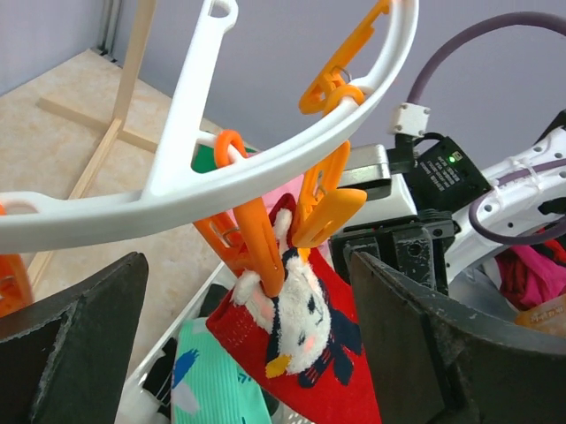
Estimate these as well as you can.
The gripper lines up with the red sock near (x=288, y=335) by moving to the right.
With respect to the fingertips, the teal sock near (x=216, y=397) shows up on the left side of the frame.
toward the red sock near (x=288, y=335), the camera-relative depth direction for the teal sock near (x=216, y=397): closer
